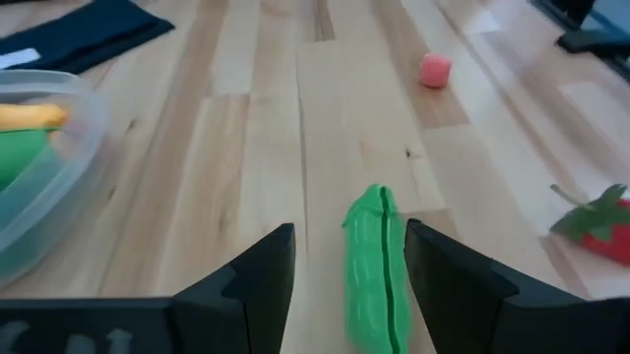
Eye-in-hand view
**Question:** Where along the depth axis is pixel [156, 290], counting from the camera? A rough figure will do. Say it as you would aloud.
**Answer:** Seven inches

**Question:** is pixel [289, 68] further away than 20 inches from cam
(Y/N)
**Answer:** N

**Question:** What depth does the camera see pixel [254, 44] at? A rough figure will do. Say it as you would aloud.
**Answer:** Fourteen inches

**Question:** What's the distance to the pod located at [373, 265] from the camera position? A rough figure will do. Say it as you would aloud.
**Answer:** Six inches

**Question:** farther from camera: pixel [604, 146] or pixel [516, 280]?
**Answer:** Pixel [604, 146]

**Question:** Pixel [227, 305] and pixel [492, 29]: which one is nearer to the camera?
**Answer:** Pixel [227, 305]

